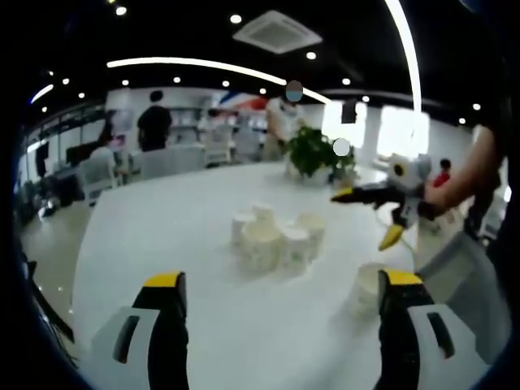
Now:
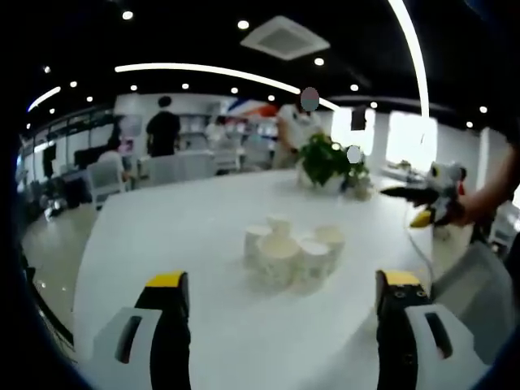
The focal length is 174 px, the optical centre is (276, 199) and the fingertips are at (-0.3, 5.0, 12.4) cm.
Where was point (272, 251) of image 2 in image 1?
[256, 236]
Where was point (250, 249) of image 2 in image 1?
[237, 237]
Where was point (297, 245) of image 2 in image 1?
[280, 231]
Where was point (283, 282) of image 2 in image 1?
[267, 266]
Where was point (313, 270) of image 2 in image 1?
[294, 255]
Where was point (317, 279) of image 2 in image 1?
[299, 263]
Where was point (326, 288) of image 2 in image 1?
[308, 271]
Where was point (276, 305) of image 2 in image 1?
[261, 288]
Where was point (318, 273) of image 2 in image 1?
[300, 257]
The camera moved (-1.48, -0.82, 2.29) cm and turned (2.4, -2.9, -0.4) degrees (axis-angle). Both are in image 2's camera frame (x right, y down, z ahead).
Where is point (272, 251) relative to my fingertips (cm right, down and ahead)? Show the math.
Match in image 1: (256, 236)
Lens distortion: small
With the camera's turn undone = (256, 236) rotated by (-2.4, 2.9, 0.4) degrees = (264, 243)
Parallax in x = 264 - 272 = -8 px, too small to triangulate
Depth by eye: about 28.0 cm
Right of the camera: about -0.7 cm
Down from the camera: about 8.6 cm
From the fingertips = (right, down, depth) - fingertips = (-0.7, 8.6, 28.0) - (-0.3, 5.0, 12.4) = (-0.4, 3.6, 15.6) cm
Between the fingers? no
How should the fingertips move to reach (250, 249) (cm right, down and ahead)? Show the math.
Match in image 1: (237, 237)
Lens distortion: small
With the camera's turn undone = (237, 237) rotated by (-2.4, 2.9, 0.4) degrees = (246, 244)
Parallax in y = 244 - 249 = -5 px, too small to triangulate
Depth by eye: about 34.1 cm
Right of the camera: about -5.3 cm
Down from the camera: about 10.2 cm
From the fingertips = (right, down, depth) - fingertips = (-5.3, 10.2, 34.1) - (-0.3, 5.0, 12.4) = (-5.0, 5.2, 21.7) cm
Between the fingers? no
